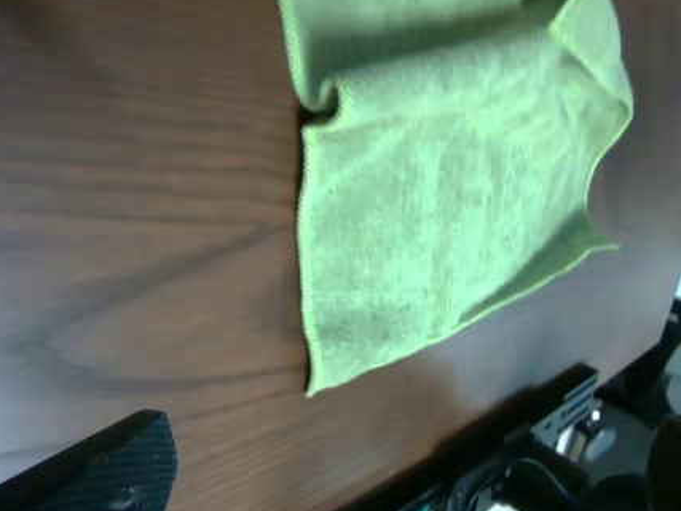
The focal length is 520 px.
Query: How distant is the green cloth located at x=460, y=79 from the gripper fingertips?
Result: I'd put it at 188 mm.
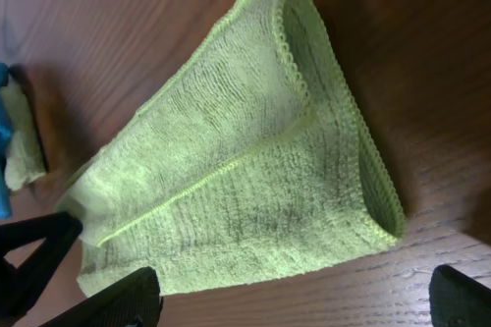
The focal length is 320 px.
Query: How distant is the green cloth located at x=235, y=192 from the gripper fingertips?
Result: I'd put it at 72 mm.
